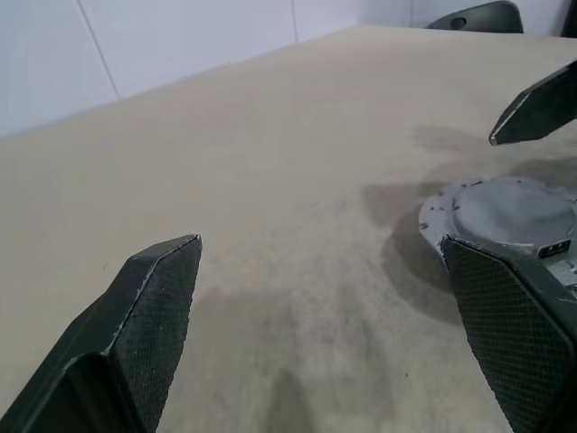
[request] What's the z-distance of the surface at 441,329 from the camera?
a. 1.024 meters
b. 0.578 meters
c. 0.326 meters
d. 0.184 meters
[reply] d
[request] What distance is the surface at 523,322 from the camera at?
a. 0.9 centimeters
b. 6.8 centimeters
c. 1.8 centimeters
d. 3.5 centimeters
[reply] b
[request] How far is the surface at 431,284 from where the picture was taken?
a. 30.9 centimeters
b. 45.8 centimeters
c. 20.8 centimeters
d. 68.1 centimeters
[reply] c
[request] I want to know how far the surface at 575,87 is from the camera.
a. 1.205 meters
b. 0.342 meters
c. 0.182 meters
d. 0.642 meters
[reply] c
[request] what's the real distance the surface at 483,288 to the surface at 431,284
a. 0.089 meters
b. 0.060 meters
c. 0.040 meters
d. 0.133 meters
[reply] d
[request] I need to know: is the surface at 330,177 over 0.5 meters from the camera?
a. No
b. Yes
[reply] a
